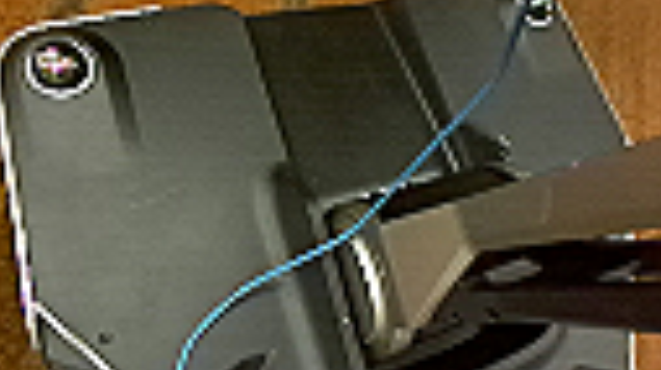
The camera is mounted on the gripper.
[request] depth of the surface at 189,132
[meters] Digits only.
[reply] 0.422
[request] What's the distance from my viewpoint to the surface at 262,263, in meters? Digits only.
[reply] 0.399
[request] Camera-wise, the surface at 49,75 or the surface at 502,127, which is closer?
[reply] surface at 49,75
